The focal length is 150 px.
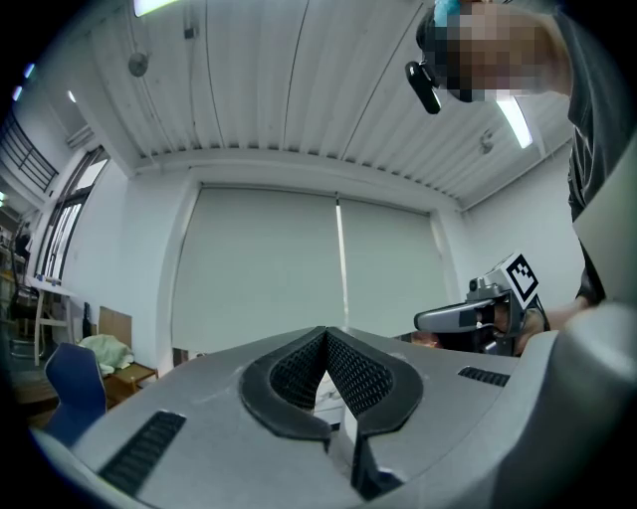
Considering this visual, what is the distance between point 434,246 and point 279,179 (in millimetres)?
2403

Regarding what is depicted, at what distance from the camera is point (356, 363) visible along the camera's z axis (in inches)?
2.85

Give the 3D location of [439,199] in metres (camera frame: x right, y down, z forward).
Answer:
(1.942, -0.885, 2.006)

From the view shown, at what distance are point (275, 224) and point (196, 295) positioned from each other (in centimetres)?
105.7

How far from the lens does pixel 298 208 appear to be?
5.436ft

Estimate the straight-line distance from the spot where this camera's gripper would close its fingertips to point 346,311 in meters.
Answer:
1.434

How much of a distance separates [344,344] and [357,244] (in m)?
1.660

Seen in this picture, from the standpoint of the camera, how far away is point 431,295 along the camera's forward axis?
171.4cm

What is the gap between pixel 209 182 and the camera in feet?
4.863

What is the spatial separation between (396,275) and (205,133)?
8.974ft

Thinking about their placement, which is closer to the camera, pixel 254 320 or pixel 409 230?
pixel 254 320

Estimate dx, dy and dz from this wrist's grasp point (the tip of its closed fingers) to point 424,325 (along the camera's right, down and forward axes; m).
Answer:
(0.146, 0.054, 0.074)

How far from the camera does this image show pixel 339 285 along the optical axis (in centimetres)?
148.6

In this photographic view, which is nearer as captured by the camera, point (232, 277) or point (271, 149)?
point (232, 277)

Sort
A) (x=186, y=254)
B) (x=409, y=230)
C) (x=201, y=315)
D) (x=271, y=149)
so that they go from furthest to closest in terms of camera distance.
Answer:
1. (x=409, y=230)
2. (x=271, y=149)
3. (x=186, y=254)
4. (x=201, y=315)

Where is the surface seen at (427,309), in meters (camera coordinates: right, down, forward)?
(1.377, 0.733, 1.634)

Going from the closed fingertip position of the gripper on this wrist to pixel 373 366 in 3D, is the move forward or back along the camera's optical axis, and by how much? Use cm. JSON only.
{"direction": "back", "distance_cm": 4.9}

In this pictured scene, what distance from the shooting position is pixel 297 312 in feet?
4.321

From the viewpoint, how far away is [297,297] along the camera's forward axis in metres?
1.358

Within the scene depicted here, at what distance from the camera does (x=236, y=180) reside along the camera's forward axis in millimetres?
1542

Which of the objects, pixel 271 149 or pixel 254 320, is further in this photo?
pixel 271 149

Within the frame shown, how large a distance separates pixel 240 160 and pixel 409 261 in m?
2.357

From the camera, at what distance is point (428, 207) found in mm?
2070

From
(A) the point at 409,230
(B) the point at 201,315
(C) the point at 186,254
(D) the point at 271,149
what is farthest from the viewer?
(A) the point at 409,230

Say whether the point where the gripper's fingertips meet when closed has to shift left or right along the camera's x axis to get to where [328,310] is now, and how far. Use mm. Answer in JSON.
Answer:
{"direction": "right", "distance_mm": 71}

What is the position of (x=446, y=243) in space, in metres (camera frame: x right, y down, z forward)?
(1.896, -0.153, 1.879)

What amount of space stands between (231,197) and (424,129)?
7.585 ft
